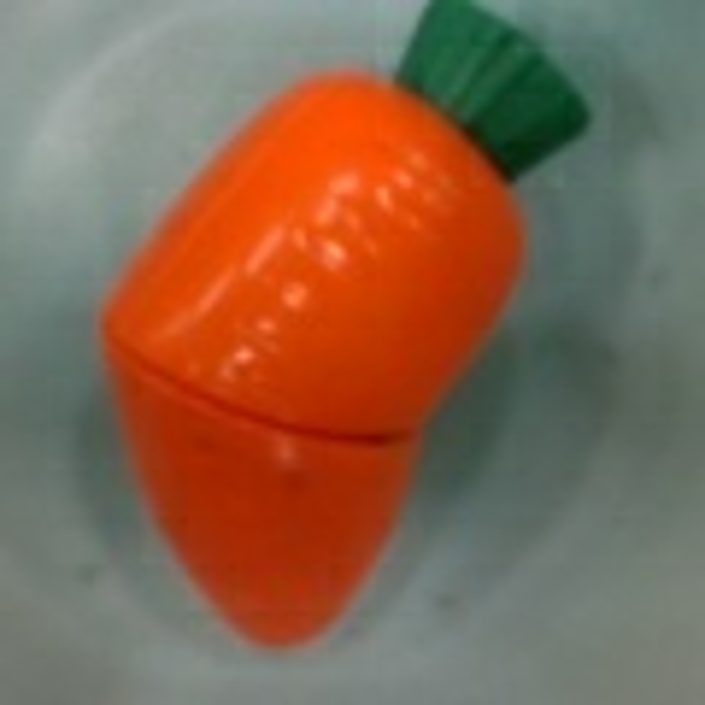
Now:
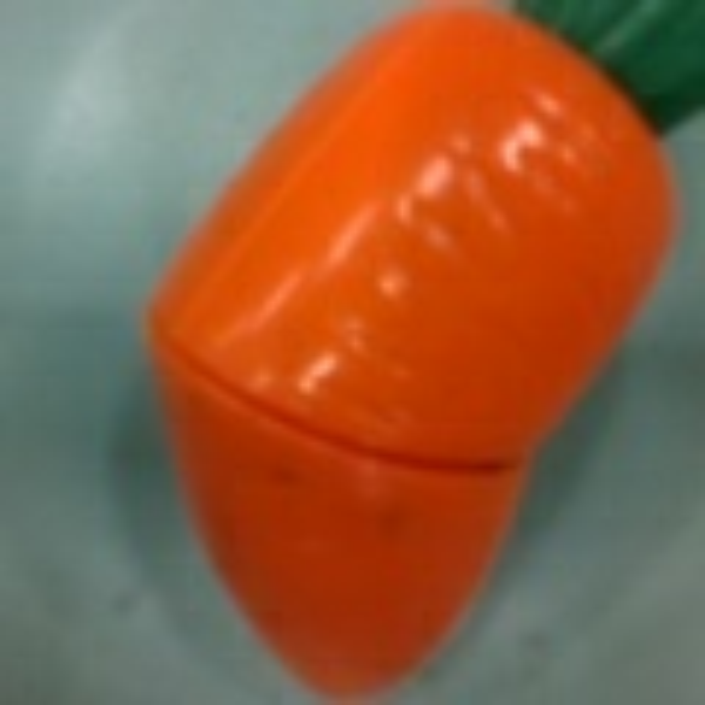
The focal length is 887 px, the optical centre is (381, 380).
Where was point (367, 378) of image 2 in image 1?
[271, 366]
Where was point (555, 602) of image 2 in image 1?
[462, 568]
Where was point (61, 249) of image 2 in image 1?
[35, 269]
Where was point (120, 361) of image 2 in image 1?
[86, 363]
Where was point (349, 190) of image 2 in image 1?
[256, 220]
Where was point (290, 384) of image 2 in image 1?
[213, 373]
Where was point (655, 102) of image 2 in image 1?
[506, 150]
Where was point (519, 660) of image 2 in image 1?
[432, 619]
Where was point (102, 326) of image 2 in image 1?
[71, 333]
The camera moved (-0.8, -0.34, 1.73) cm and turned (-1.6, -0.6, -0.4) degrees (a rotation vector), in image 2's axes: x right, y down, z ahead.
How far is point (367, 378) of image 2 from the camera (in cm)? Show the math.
In image 1: (271, 366)
Lens distortion: small
With the camera's turn undone = (271, 366) rotated by (1.6, 0.6, 0.4) degrees = (281, 341)
Shift in x = 281 − 367 = -86 px
Pixels from centre = 281 − 381 = -100 px
Depth = (focal length × move right − pixels from centre × move ahead) ÷ shift = (887 × (-0.8) − (-100) × 1.73) ÷ (-86) = (-709.6 − (-173)) ÷ (-86) = -536.6 ÷ (-86) = 6.2 cm
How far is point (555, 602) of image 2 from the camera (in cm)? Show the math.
In image 1: (462, 568)
Lens distortion: small
With the camera's turn undone = (462, 568) rotated by (1.6, 0.6, 0.4) degrees = (470, 543)
Shift in x = 470 − 555 = -85 px
Pixels from centre = 470 − 381 = 89 px
Depth = (focal length × move right − pixels from centre × move ahead) ÷ shift = (887 × (-0.8) − 89 × 1.73) ÷ (-85) = (-709.6 − 153.97) ÷ (-85) = -863.57 ÷ (-85) = 10.2 cm
